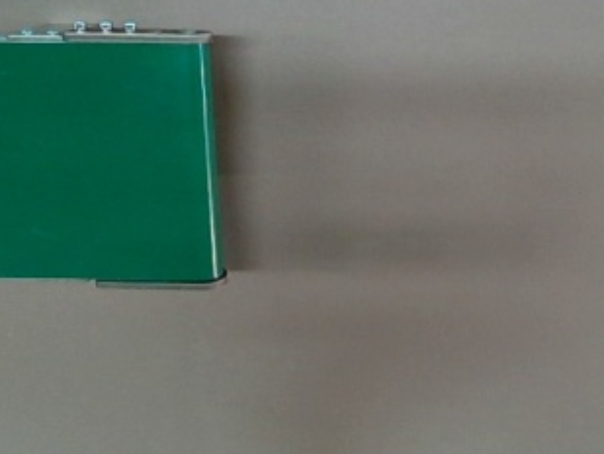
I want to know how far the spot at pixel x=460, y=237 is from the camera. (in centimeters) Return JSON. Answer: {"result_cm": 53.4}
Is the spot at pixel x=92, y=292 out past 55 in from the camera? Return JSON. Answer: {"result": false}
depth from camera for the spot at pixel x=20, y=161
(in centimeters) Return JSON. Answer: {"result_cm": 47.6}
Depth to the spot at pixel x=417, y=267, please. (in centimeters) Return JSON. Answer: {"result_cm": 54.6}
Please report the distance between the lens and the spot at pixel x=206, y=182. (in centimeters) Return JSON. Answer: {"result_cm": 47.5}
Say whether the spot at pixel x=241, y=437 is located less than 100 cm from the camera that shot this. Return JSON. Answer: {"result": true}
